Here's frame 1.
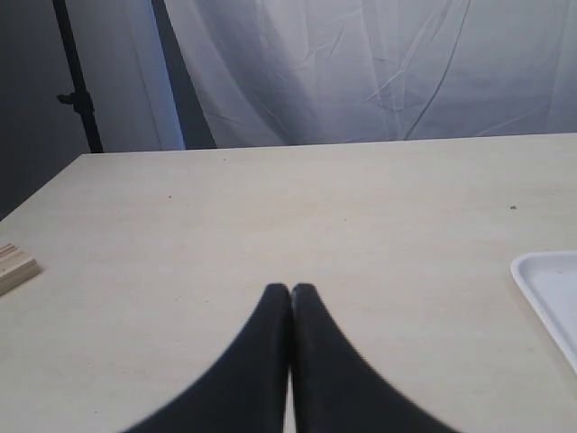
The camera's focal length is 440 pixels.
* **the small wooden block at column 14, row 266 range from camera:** 0.435 m
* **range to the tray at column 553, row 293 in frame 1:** 0.369 m
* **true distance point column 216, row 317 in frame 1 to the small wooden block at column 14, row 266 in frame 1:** 0.216 m
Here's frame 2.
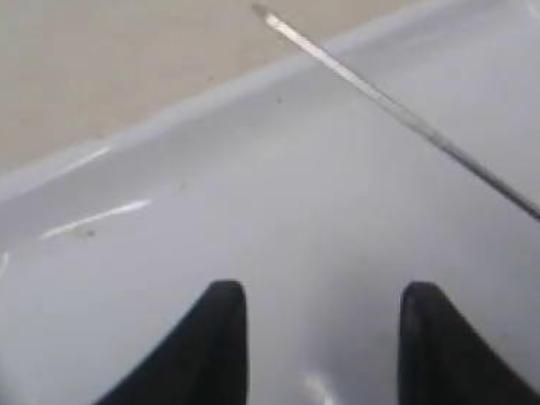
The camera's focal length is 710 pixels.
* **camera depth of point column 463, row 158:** 0.221 m
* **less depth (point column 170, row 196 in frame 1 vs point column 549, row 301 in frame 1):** point column 549, row 301 in frame 1
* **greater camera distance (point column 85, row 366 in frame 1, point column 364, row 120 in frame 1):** point column 364, row 120 in frame 1
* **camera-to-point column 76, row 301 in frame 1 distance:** 0.410 m
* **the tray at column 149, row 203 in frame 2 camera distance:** 0.188 m
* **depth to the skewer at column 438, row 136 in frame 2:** 0.225 m
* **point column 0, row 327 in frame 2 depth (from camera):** 0.160 m
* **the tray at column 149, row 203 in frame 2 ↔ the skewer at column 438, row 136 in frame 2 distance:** 0.095 m
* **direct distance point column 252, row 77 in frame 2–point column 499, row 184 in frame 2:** 0.083 m
